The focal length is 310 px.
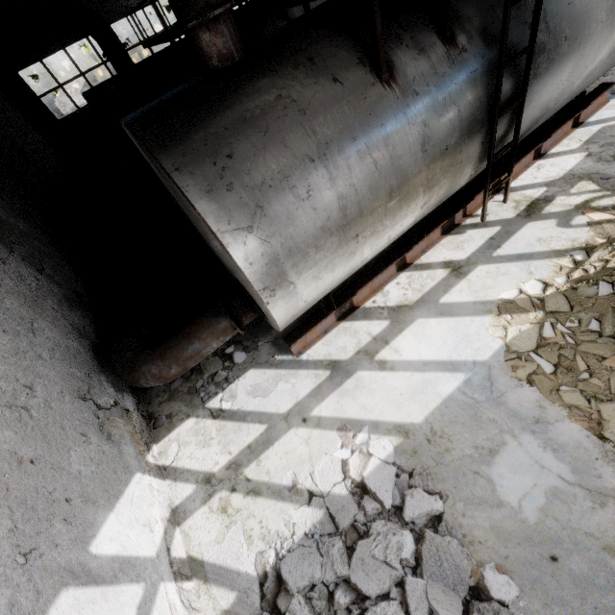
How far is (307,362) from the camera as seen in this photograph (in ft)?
17.0

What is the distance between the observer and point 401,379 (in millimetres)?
4477

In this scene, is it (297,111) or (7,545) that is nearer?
(7,545)

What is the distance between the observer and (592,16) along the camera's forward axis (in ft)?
14.8

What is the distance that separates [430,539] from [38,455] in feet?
13.6

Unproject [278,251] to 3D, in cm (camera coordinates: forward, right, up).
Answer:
(353, -34, 64)

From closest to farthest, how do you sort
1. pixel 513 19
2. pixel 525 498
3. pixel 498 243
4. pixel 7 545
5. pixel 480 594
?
1. pixel 7 545
2. pixel 480 594
3. pixel 525 498
4. pixel 513 19
5. pixel 498 243

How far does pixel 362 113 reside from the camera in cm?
353

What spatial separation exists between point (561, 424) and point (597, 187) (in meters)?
4.56

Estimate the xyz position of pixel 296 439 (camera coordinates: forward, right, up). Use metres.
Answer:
(4.43, -0.16, -1.90)

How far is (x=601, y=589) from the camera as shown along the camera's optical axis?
2.72 metres

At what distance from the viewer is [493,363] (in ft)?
13.8

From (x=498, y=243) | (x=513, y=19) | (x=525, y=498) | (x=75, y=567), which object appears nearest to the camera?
(x=75, y=567)

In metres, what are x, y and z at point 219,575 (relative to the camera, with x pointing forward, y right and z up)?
(3.70, -1.06, -3.22)

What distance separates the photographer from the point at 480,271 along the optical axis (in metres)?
5.18

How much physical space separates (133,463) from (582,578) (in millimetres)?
5170

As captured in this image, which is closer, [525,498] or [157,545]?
[525,498]

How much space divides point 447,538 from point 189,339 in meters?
4.07

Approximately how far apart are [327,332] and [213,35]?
166 inches

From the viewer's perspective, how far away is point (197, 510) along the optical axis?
4258mm

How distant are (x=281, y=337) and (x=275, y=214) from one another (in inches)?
111

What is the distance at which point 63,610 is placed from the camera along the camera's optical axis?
7.79 feet

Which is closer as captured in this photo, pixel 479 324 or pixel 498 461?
pixel 498 461
